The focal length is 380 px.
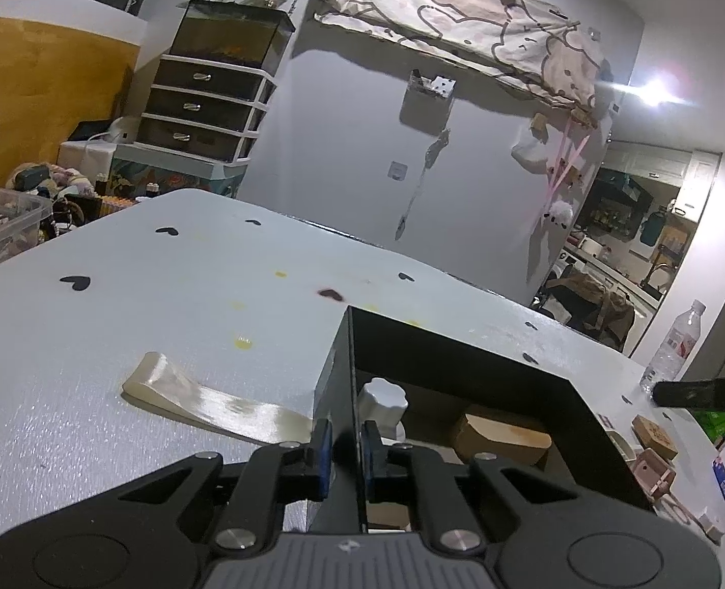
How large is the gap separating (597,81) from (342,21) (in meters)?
0.914

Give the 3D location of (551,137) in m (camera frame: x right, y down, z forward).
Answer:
(0.659, -0.567, 1.139)

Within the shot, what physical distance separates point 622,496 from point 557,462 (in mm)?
75

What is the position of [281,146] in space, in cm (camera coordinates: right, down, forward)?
(-26.2, -49.9, 118.5)

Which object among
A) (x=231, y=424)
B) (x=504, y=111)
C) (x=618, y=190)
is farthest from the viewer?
(x=618, y=190)

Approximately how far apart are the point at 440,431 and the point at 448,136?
1.128 meters

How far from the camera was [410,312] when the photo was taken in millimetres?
472

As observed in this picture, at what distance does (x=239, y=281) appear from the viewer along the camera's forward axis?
0.376 meters

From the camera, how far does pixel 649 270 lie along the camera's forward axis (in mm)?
2340

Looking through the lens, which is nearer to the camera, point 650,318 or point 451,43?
point 451,43

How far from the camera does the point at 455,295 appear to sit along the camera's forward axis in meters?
0.619

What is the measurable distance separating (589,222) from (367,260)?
141.22 inches

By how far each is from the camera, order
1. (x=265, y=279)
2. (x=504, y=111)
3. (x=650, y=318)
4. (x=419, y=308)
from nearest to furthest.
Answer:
(x=265, y=279)
(x=419, y=308)
(x=504, y=111)
(x=650, y=318)

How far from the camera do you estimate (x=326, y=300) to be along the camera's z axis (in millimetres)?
413

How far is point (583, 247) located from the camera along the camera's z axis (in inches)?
107.43

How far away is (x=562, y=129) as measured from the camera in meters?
1.117

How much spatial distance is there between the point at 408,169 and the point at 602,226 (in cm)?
287.4

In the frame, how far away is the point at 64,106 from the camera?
2.504ft

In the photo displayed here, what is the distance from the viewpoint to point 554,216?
1215mm

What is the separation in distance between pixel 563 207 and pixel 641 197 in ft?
7.153

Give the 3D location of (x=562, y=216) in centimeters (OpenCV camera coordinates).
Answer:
(70.8, -29.4, 120.3)

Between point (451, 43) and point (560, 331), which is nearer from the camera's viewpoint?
point (560, 331)

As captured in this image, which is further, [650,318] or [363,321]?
[650,318]
